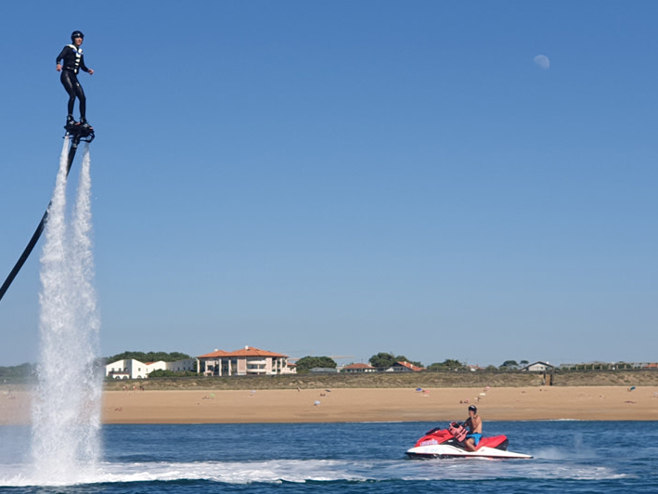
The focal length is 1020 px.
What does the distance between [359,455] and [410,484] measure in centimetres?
980

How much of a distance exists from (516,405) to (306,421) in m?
16.7

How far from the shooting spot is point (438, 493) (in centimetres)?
3041

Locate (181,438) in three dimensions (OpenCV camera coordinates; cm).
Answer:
(-777, 1009, 5350)

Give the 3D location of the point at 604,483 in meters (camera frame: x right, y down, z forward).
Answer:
(8.65, 7.44, 33.09)

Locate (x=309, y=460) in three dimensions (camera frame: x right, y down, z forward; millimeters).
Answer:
(-768, 8243, 39721)

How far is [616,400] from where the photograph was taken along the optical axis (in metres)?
78.8

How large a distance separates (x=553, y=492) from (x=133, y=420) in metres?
43.4

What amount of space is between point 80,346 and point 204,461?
48.6 feet

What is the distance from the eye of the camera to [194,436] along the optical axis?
55109mm

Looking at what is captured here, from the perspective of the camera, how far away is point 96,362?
2578 cm

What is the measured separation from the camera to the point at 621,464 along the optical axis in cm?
3903

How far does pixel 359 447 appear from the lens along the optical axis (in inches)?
1837

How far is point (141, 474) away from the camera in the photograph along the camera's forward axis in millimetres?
33554

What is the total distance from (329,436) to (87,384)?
29.4 meters

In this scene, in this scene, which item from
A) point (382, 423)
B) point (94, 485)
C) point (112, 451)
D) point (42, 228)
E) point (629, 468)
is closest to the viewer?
point (42, 228)

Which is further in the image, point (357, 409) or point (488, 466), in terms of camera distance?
point (357, 409)

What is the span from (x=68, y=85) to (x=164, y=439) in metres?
34.0

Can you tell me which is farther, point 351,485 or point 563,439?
point 563,439

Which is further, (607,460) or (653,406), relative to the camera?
(653,406)

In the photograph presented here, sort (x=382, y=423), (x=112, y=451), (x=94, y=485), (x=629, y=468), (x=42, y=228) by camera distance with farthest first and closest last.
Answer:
1. (x=382, y=423)
2. (x=112, y=451)
3. (x=629, y=468)
4. (x=94, y=485)
5. (x=42, y=228)

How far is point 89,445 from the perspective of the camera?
27794 mm

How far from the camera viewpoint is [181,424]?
66681 millimetres
